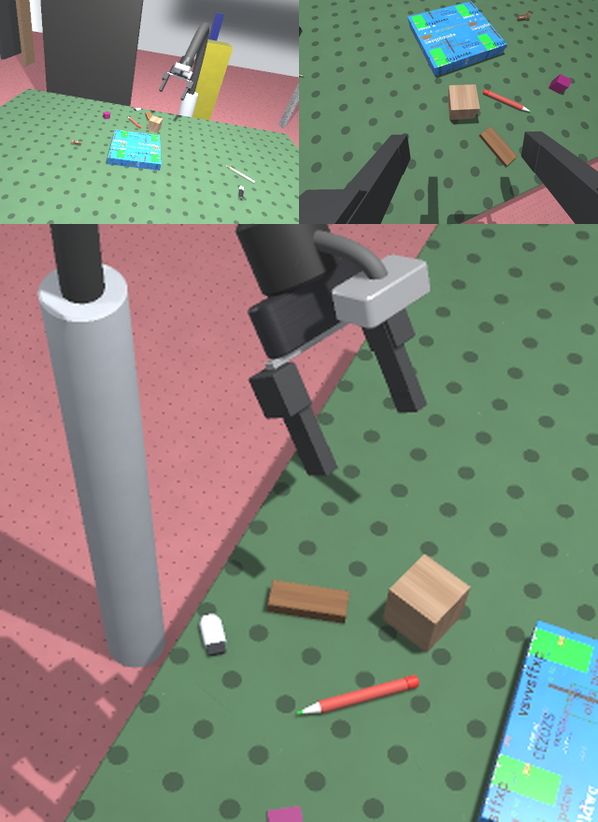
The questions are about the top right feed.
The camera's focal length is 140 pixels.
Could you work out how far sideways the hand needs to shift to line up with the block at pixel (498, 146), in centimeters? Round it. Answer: Just about 7 cm right.
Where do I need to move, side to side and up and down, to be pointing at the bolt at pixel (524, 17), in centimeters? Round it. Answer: About 19 cm right and 19 cm up.
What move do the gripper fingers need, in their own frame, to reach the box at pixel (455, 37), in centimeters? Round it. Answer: Travel 0 cm left, 12 cm up and 25 cm forward.
